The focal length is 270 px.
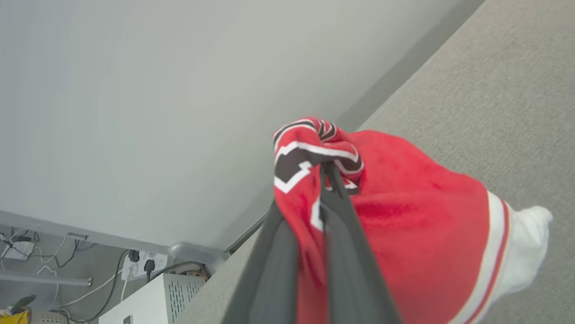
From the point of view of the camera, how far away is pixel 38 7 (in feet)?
0.855

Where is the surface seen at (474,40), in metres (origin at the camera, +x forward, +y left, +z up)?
(0.375, -0.292, 0.190)

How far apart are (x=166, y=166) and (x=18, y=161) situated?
19.0cm

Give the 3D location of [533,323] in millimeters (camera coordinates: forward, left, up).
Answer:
(215, -212, -140)

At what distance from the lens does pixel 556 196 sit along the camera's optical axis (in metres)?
0.240

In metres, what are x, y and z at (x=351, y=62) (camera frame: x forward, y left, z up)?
(0.531, -0.136, 0.210)

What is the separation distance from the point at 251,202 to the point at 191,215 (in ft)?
0.467

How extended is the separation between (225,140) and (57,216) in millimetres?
290

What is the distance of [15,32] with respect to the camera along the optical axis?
0.264 m

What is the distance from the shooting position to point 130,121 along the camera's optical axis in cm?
39.1

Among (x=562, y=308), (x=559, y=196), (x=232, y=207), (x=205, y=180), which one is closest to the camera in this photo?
(x=562, y=308)

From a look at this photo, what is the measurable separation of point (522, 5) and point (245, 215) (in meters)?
0.693

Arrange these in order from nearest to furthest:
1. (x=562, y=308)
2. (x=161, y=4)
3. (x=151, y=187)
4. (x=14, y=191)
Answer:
(x=562, y=308) → (x=161, y=4) → (x=14, y=191) → (x=151, y=187)

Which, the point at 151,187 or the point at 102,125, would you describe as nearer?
the point at 102,125

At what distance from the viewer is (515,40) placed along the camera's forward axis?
335 millimetres

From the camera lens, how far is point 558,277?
0.713 feet

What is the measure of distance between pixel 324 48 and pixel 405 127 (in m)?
0.222

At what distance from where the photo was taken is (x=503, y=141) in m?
0.285

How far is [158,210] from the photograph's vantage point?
53.4cm

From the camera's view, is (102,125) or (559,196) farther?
(102,125)

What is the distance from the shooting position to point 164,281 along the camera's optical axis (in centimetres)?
72.1

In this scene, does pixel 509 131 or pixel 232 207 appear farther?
pixel 232 207

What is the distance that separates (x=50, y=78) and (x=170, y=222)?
0.350 meters
